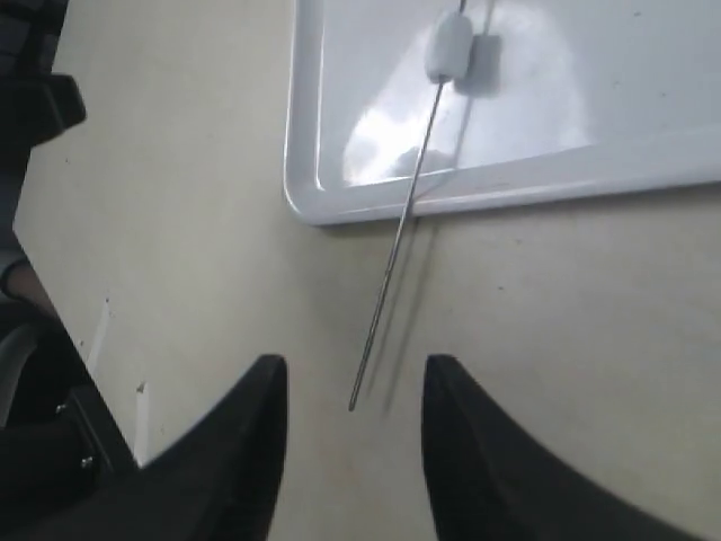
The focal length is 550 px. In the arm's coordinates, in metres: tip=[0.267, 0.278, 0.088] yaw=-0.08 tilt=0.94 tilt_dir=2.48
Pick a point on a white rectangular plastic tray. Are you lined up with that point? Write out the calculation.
White rectangular plastic tray: pixel (587, 98)
Spot straight below the gripper: (585, 367)
Gap right in the image ≈ 0.001 m
Gap up in the image ≈ 0.094 m
Image right, in the arm's axes = (cos(yaw), sin(yaw)) = (cos(-0.08), sin(-0.08)) = (0.997, -0.080)
Image up, in the arm's axes = (-sin(yaw), cos(yaw)) = (0.080, 0.997)
Move = gap right × image right + gap up × image up = 0.001 × (0.997, -0.080) + 0.094 × (0.080, 0.997) = (0.009, 0.094) m
New position = tip + move = (0.267, 0.278) + (0.009, 0.094) = (0.276, 0.372) m
Length of the move = √(0.009² + 0.094²) = 0.094 m
Lined up (within 0.02 m)? 0.094 ≥ 0.02, so no
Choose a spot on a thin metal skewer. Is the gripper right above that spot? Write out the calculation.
Thin metal skewer: pixel (432, 118)
Spot straight below the gripper: (585, 367)
Gap right in the image ≈ -0.066 m
Gap up in the image ≈ 0.102 m
Image right, in the arm's axes = (cos(yaw), sin(yaw)) = (cos(-0.08), sin(-0.08)) = (0.997, -0.080)
Image up, in the arm's axes = (-sin(yaw), cos(yaw)) = (0.080, 0.997)
Move = gap right × image right + gap up × image up = -0.066 × (0.997, -0.080) + 0.102 × (0.080, 0.997) = (-0.058, 0.107) m
New position = tip + move = (0.267, 0.278) + (-0.058, 0.107) = (0.209, 0.385) m
Length of the move = √((-0.058)² + 0.107²) = 0.122 m
Lined up (within 0.02 m)? 0.122 ≥ 0.02, so no
